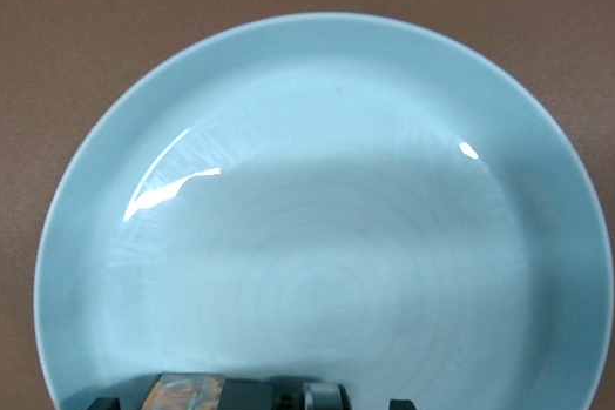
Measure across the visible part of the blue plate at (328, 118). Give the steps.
Actual size ≈ 18.2 cm
Edge pixels: (35, 271), (613, 271)
Size in the image = 613 - 35 = 578 px
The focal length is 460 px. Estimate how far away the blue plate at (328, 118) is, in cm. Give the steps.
Distance = focal length × actual size / size in the image = 460 × 18.2 / 578 = 14.5 cm
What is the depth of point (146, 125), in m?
0.14
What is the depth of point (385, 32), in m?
0.14
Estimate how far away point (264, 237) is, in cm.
15.6
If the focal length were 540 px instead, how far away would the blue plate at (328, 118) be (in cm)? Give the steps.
Distance = focal length × actual size / size in the image = 540 × 18.2 / 578 = 17.0 cm
